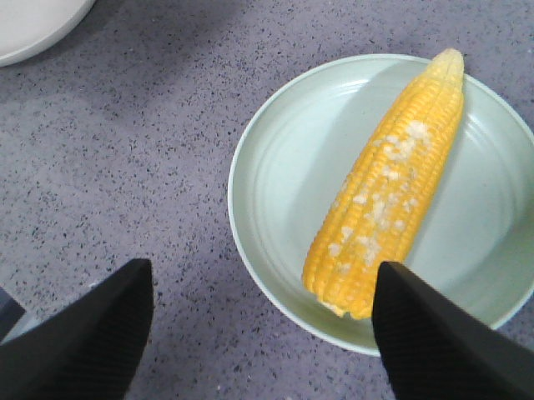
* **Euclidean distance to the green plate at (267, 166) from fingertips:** 0.16 metres
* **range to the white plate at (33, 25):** 0.34 metres
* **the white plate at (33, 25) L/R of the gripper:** left
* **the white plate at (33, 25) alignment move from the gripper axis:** left 0.19 metres, up 0.07 metres
